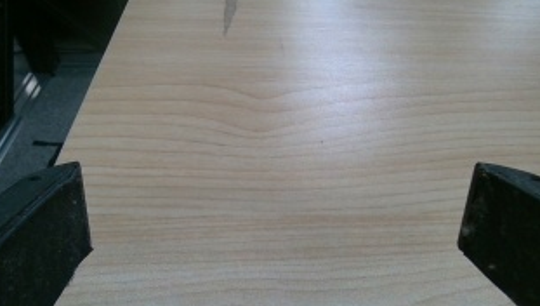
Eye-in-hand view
Operator: Which is the closer of the two, the spot at x=400, y=86 or the spot at x=247, y=133?
Robot: The spot at x=247, y=133
Operator: How much distance separates the camera from the spot at x=216, y=155, in metres? Round it.
Robot: 0.18 meters
Operator: If you measured from the camera, how much farther would the spot at x=18, y=101 be than the spot at x=301, y=190, in metres? Round it.
Robot: 1.09 meters
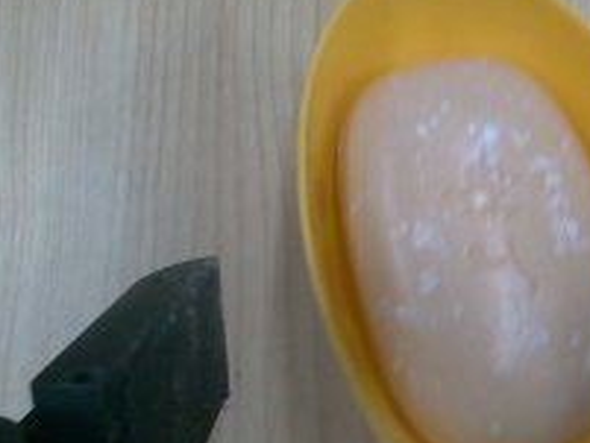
Operator: Which is the closer of the two, the spot at x=424, y=171 or the spot at x=277, y=110?
Robot: The spot at x=424, y=171
Operator: How much distance separates the camera from the spot at x=576, y=151, in metres? Round it.
Robot: 0.13 meters
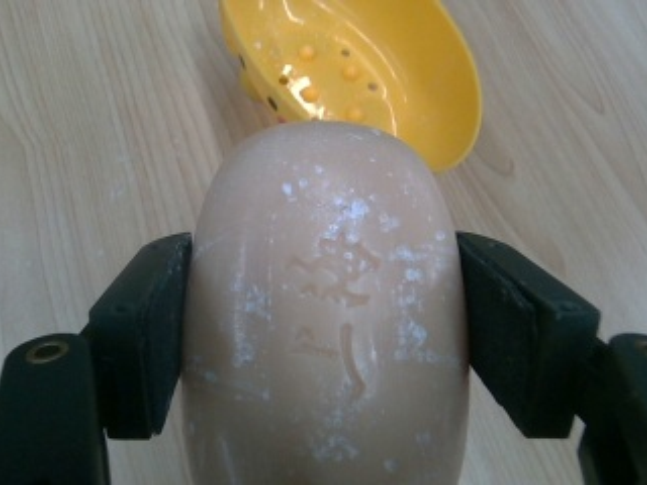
Operator: Which is the closer of the two, the spot at x=146, y=429 or the spot at x=492, y=49?
Robot: The spot at x=146, y=429
Operator: How much distance separates the camera from the spot at x=552, y=63, in metres? Round it.
Robot: 0.24 meters
